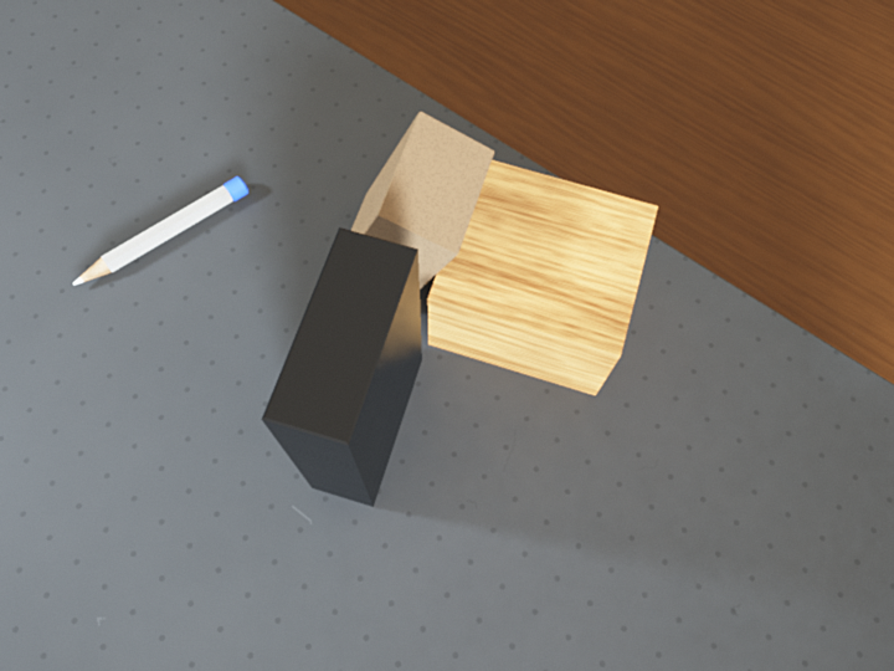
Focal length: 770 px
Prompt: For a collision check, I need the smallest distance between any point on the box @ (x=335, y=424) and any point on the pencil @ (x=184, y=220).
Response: 10.3 cm

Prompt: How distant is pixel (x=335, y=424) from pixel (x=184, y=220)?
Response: 19.3 cm

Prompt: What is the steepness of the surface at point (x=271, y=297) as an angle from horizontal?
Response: 0°

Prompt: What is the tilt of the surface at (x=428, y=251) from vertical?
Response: 0°

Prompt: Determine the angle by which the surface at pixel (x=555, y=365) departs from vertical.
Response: 0°

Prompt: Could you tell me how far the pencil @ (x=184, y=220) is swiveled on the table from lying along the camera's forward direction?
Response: 50°

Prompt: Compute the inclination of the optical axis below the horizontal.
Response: 68°

